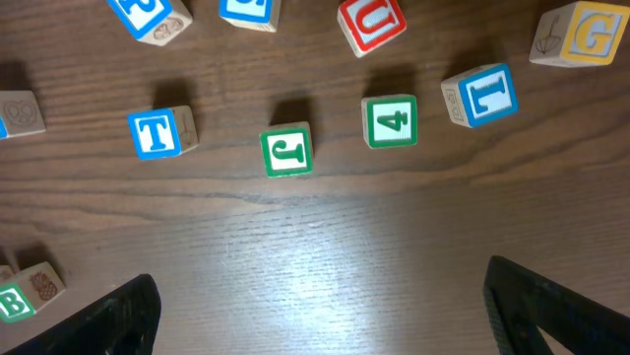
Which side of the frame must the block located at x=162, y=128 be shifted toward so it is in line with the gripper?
Right.
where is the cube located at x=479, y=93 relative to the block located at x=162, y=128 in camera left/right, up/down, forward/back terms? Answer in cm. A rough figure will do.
Right 20 cm, up 2 cm and back 1 cm.
